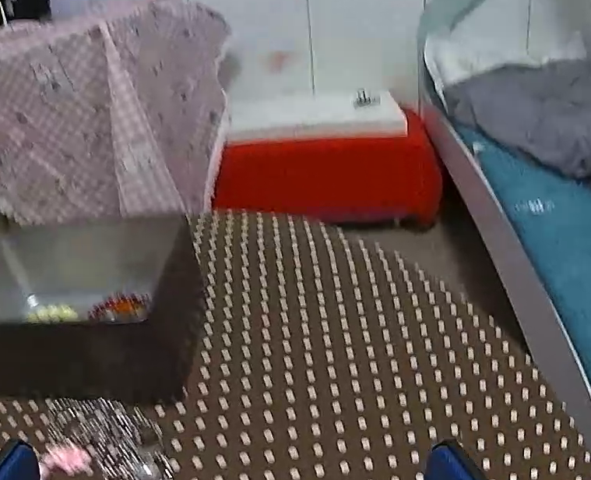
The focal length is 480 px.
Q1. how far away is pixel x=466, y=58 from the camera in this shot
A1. 142.7 cm

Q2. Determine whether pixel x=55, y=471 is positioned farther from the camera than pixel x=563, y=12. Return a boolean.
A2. False

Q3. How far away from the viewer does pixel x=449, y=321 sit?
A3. 28.4 cm

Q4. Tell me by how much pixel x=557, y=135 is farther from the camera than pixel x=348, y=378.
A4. 76.2 cm

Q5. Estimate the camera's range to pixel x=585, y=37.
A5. 142.7 cm

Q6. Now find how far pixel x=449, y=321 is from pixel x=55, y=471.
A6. 24.4 cm

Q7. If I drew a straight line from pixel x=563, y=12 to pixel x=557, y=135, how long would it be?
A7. 78.8 cm

